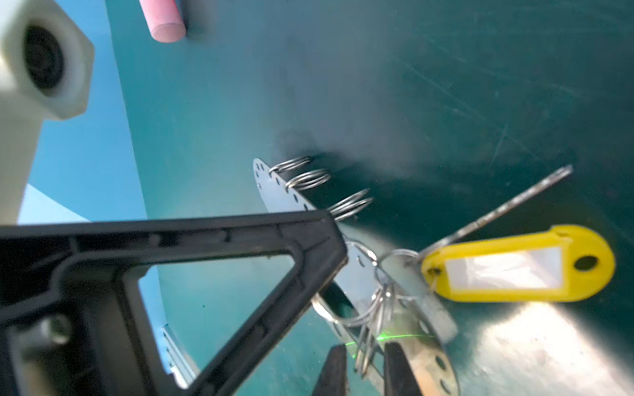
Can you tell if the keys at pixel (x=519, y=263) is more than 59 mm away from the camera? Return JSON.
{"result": true}
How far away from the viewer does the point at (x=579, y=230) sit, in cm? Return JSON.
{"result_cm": 7.7}
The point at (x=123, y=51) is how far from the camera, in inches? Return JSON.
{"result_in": 18.6}
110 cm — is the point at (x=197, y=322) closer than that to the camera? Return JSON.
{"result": true}
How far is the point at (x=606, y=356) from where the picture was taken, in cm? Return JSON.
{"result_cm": 8.0}
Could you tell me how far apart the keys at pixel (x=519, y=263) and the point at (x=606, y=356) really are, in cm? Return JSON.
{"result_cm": 3.3}
